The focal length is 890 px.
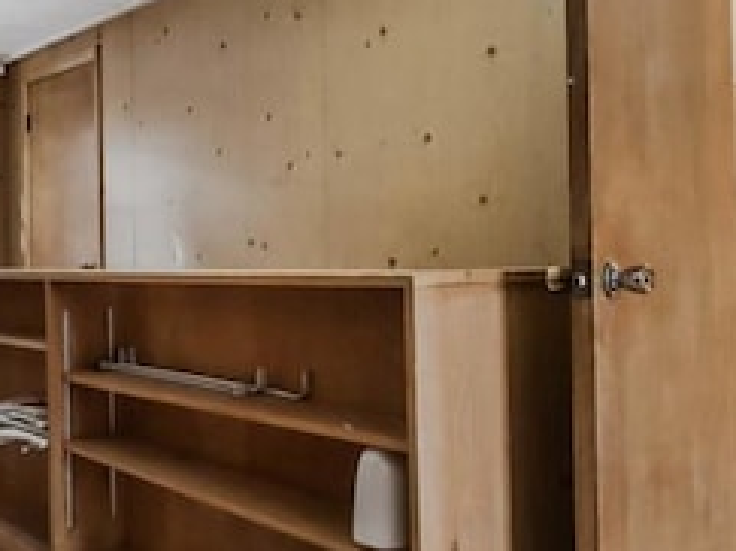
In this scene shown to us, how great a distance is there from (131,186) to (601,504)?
333 centimetres

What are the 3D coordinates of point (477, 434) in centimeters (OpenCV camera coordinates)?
(18, 30, 179)

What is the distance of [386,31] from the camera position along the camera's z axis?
3352mm

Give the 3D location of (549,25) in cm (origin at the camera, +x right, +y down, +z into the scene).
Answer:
(51, -76, 291)

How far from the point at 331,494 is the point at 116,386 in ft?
2.14

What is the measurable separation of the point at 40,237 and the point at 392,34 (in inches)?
117

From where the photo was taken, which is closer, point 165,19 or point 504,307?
point 504,307

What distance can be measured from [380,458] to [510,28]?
1.72 meters

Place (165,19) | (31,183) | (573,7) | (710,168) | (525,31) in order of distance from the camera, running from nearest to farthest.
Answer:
(573,7) → (710,168) → (525,31) → (165,19) → (31,183)

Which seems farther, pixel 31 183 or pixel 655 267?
pixel 31 183

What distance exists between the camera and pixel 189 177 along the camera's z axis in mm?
4189

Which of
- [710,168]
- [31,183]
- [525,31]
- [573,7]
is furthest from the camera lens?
[31,183]

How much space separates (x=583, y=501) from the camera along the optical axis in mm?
1777

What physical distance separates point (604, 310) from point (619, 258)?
0.11m

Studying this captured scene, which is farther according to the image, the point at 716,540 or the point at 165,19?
the point at 165,19

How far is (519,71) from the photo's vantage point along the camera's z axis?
2.98 metres

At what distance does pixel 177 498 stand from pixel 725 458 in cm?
140

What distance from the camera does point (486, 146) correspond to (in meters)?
3.07

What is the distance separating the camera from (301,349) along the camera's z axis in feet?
7.41

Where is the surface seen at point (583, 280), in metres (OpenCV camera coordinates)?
(0.36, 0.01, 1.75)

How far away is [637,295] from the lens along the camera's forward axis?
187 centimetres

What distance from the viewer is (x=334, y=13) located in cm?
353

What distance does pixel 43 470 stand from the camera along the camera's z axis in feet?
10.1
